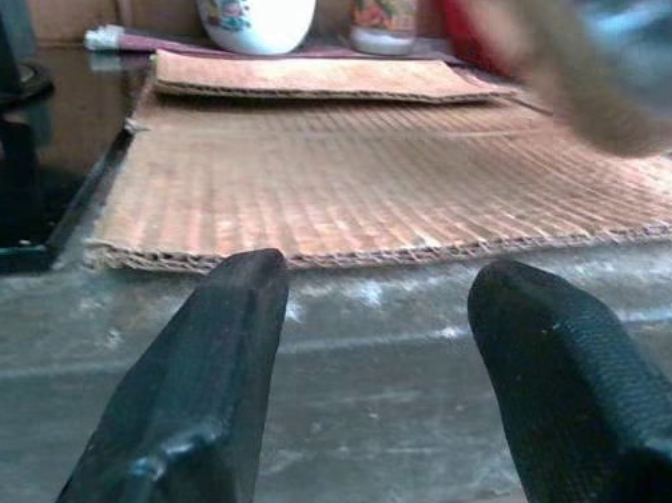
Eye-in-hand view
Q: What's the as-the-crow-flies distance from pixel (289, 430) to pixel (390, 466)? Give it in centimeters. Roughly is fine. Answer in JSON.
A: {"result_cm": 4}
Q: What's the range from the camera to pixel (380, 148)? Give it in centimeters. Roughly is fine. Answer in JSON.
A: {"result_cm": 27}
Q: What's the z-distance of pixel (382, 270) from the camera? Give it in centimeters. Roughly is fine. Answer in JSON.
A: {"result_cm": 17}
Q: Is pixel (567, 322) set back farther from the camera than pixel (444, 144)? Answer in JSON.
A: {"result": false}
